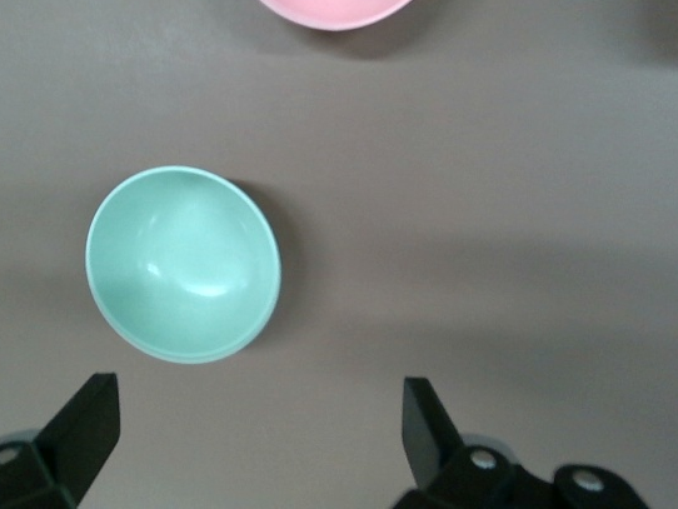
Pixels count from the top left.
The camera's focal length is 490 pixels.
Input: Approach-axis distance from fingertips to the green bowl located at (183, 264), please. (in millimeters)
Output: 211 millimeters
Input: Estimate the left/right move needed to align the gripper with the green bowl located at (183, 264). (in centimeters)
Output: left 7.5 centimeters
